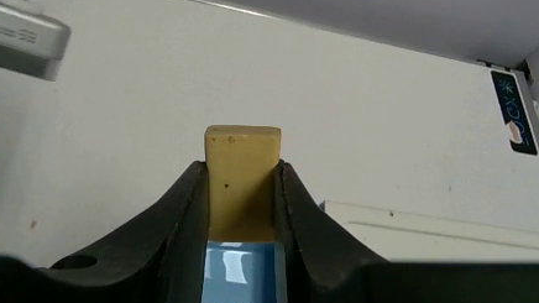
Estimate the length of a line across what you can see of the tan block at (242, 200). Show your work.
Real span ~ 3.5 cm
Opposite edges: (242, 126), (242, 241)
Span in pixels = 241 - 126 = 115 px
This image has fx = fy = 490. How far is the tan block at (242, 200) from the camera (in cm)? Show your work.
Depth = focal length * real span / span in pixels = 490 * 3.5 / 115 = 14.9 cm
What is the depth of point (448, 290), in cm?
3.3
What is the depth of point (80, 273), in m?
0.07
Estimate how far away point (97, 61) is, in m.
0.43
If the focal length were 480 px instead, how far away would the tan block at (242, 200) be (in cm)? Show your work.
Depth = focal length * real span / span in pixels = 480 * 3.5 / 115 = 14.6 cm
